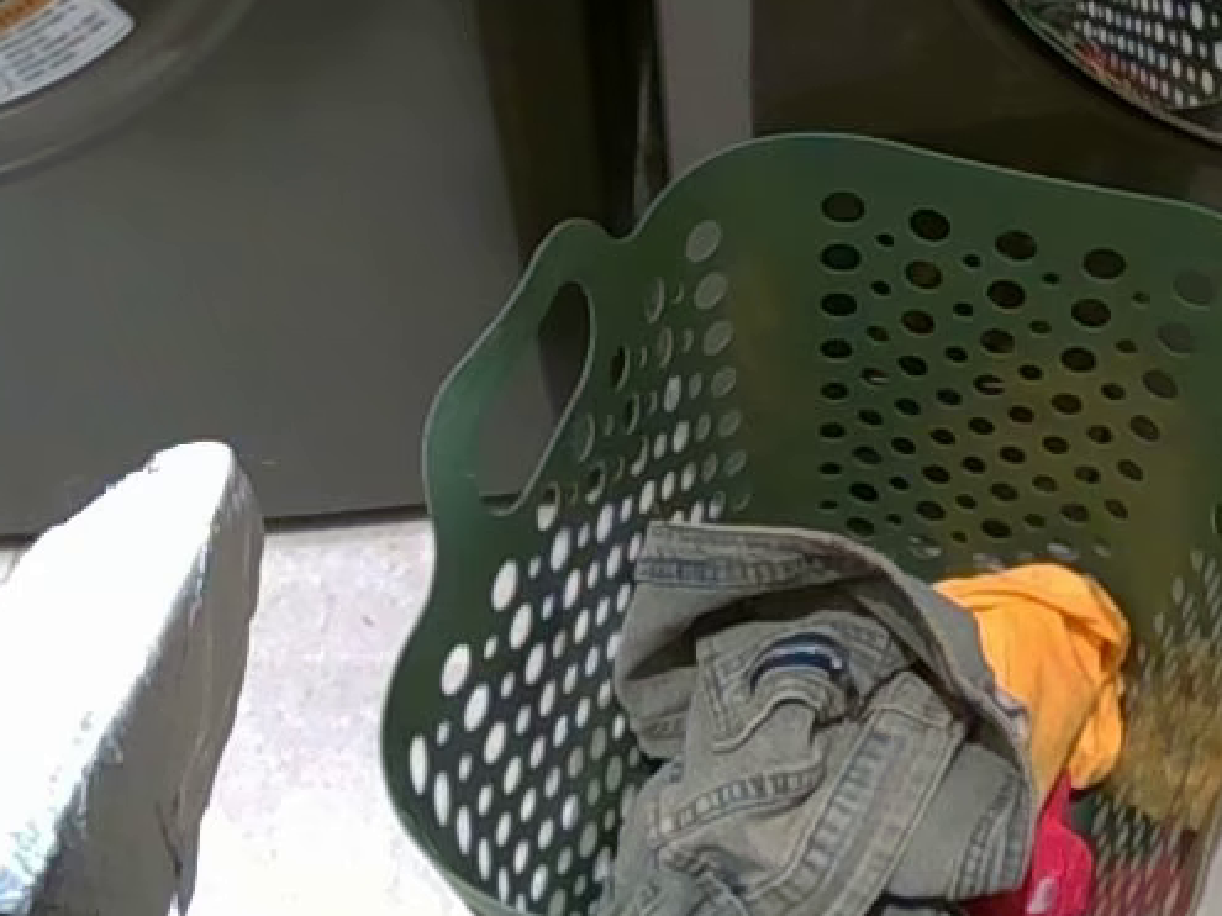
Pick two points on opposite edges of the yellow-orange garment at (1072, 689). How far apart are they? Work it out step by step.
Real size ≈ 11.8 cm
Opposite edges: (1015, 569), (1110, 770)
Apparent size = sqrt((1110 - 1015)^2 + (770 - 569)^2) = 222 px
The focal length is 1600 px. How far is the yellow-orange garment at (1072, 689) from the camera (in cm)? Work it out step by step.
Distance from the camera = focal length * real size / apparent size = 1600 * 11.8 / 222 = 85.0 cm
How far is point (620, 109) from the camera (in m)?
0.769
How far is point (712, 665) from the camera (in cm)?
73.4
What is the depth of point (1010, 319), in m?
0.749
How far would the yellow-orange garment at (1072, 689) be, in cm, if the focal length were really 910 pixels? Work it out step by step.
Distance from the camera = focal length * real size / apparent size = 910 * 11.8 / 222 = 48.4 cm
